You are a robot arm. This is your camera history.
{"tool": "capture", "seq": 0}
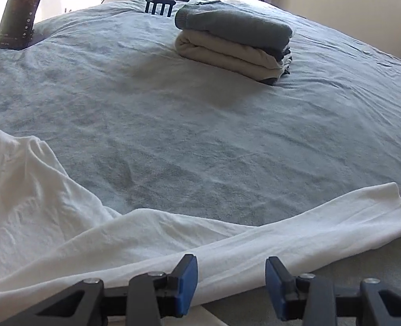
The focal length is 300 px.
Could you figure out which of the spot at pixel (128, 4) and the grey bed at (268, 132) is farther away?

the spot at pixel (128, 4)

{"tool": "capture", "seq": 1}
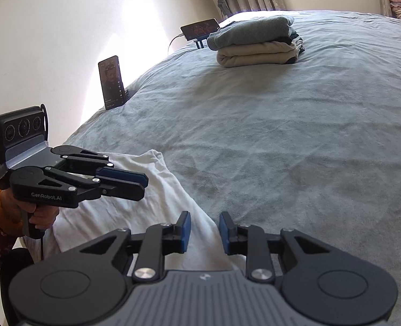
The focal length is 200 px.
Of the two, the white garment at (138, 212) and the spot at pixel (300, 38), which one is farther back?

the spot at pixel (300, 38)

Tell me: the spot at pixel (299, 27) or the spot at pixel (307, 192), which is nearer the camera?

the spot at pixel (307, 192)

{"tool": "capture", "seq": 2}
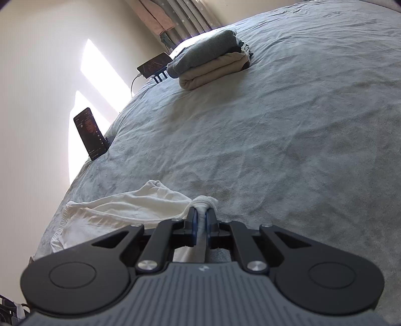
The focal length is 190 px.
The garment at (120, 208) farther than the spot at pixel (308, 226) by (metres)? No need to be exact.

about 0.15 meters

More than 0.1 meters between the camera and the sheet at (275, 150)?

yep

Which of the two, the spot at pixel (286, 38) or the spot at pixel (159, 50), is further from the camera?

the spot at pixel (159, 50)

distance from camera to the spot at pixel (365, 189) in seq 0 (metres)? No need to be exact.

about 0.28 meters

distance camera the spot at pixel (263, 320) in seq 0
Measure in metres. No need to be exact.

about 0.16 meters

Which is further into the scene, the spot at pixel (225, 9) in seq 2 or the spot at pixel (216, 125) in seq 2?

the spot at pixel (225, 9) in seq 2

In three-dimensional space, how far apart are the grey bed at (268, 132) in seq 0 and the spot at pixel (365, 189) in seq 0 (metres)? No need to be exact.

about 0.13 meters

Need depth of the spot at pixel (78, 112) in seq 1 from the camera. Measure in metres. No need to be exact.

about 1.06 meters

